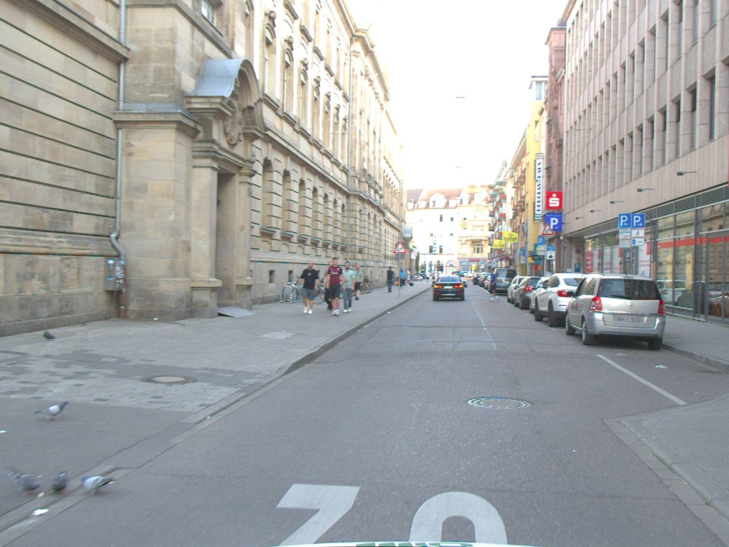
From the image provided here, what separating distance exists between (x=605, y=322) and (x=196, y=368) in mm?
9220

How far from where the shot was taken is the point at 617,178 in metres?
35.3

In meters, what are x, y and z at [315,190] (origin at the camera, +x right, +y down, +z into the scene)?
(-2.72, -4.37, 40.62)

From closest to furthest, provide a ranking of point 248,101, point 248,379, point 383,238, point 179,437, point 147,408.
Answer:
point 179,437, point 147,408, point 248,379, point 248,101, point 383,238

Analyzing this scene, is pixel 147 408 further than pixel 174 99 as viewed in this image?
No

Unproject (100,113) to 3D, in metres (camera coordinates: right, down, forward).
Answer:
(-6.35, -3.67, 17.77)

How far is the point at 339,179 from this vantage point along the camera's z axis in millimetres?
47529

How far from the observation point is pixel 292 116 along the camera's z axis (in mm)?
34000

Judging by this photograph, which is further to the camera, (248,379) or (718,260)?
(718,260)

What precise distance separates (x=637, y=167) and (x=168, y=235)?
20301 millimetres

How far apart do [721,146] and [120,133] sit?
16959 millimetres

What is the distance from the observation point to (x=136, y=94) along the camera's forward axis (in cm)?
1863

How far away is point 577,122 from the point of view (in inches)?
1858

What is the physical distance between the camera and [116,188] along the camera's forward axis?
61.0ft

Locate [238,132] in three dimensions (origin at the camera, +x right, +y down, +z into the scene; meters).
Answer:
(-3.76, -4.01, 22.05)

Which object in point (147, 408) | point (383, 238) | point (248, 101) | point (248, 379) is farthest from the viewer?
point (383, 238)

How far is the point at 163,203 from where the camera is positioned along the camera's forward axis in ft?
60.5

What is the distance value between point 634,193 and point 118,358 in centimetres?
2563

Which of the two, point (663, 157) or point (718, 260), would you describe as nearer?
point (718, 260)

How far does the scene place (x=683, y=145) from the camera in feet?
82.6

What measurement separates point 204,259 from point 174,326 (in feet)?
9.51

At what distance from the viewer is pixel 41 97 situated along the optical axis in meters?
15.3

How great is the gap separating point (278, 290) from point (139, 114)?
13348 mm
